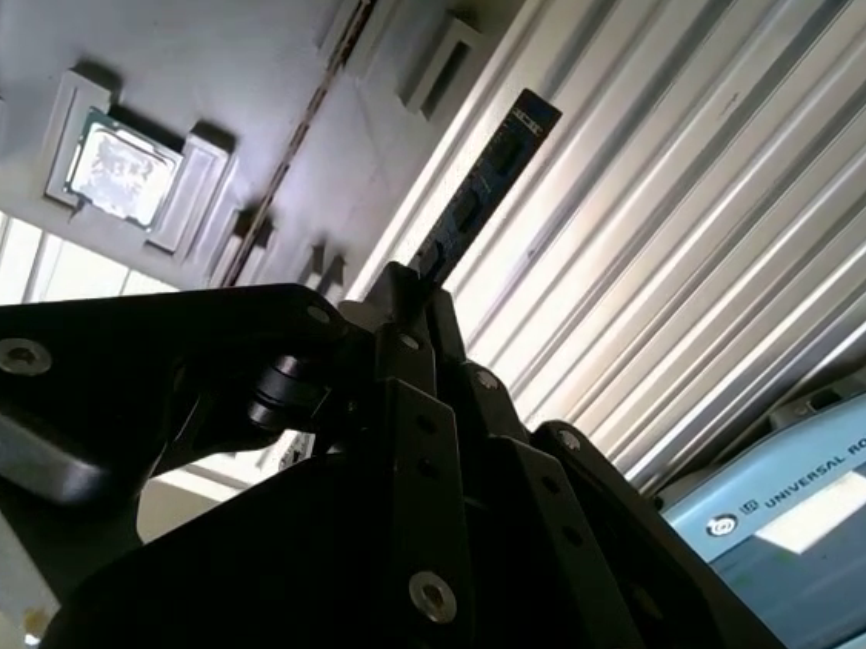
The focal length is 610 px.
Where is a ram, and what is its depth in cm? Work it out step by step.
Pixel: (488, 188)
Endpoints: (420, 276), (543, 100)
Size in pixels = sqrt((543 - 420)^2 + (276 - 100)^2) = 215 px
Real size: about 5.0 cm
Distance = focal length * real size / size in pixels = 610 * 5.0 / 215 = 14.2 cm
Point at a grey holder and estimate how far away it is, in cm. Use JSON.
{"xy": [202, 188], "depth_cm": 24.5}
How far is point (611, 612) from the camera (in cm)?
7.0
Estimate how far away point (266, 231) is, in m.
0.26
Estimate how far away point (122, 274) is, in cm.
28.0
